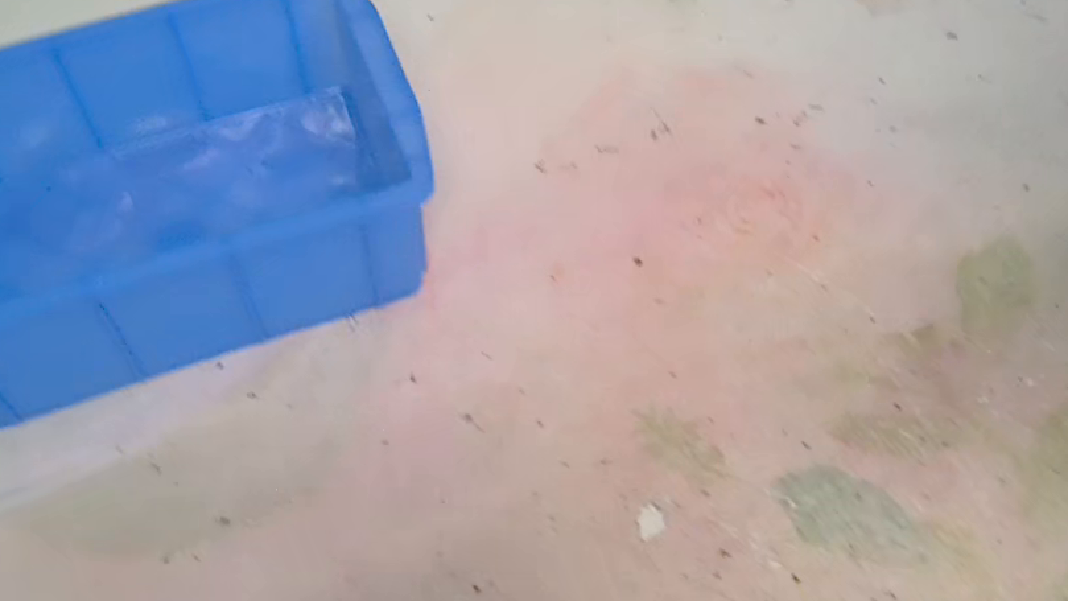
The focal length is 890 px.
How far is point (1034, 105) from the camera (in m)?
0.38
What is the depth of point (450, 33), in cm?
41.8
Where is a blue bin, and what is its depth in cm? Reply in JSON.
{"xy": [147, 189], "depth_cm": 37.3}
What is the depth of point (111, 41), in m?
0.35
